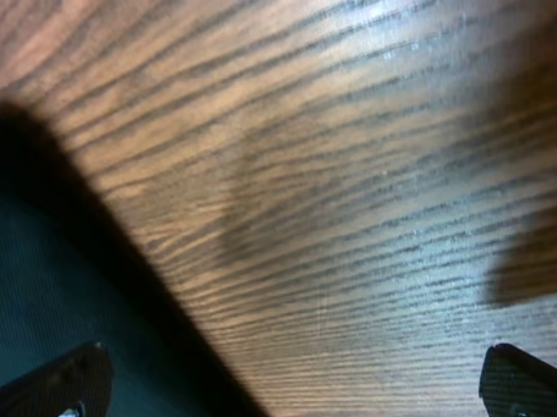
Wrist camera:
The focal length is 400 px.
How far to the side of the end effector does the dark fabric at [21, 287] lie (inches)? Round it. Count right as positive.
-4
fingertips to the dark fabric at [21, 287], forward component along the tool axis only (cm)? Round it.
4
